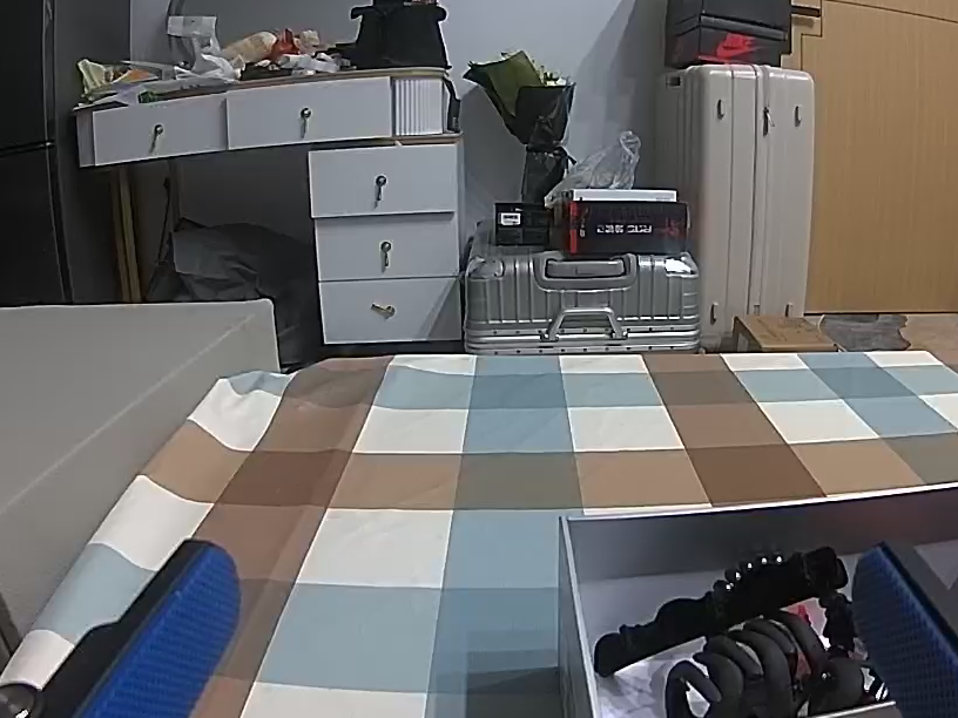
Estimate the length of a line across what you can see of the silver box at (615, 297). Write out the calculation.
Physical size ≈ 46.9 cm
Edge pixels: (465, 297), (699, 297)
Apparent size = 699 − 465 = 234 px
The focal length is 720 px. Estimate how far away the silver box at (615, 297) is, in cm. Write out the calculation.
Depth = focal length × physical size / apparent size = 720 × 46.9 / 234 = 144.3 cm
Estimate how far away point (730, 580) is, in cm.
21.3
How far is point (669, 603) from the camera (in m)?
0.218
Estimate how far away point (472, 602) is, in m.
0.277
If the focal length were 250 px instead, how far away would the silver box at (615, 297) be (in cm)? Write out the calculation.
Depth = focal length × physical size / apparent size = 250 × 46.9 / 234 = 50.1 cm
